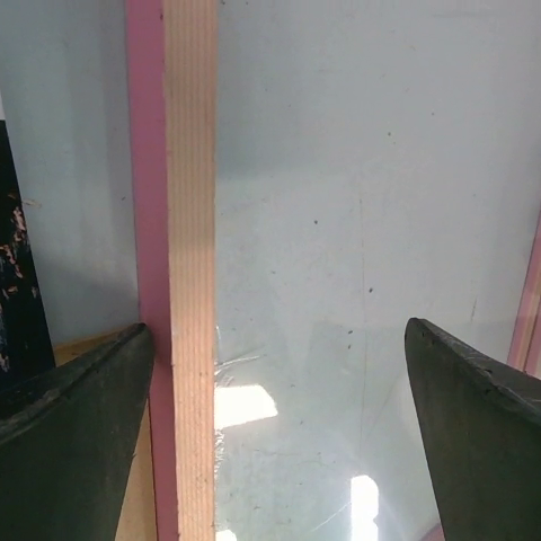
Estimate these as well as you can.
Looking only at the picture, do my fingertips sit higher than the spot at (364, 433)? yes
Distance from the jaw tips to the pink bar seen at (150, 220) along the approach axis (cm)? approx. 1.9 centimetres
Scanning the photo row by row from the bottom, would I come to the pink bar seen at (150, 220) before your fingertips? no
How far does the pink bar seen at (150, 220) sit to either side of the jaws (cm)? left by 3.7 centimetres
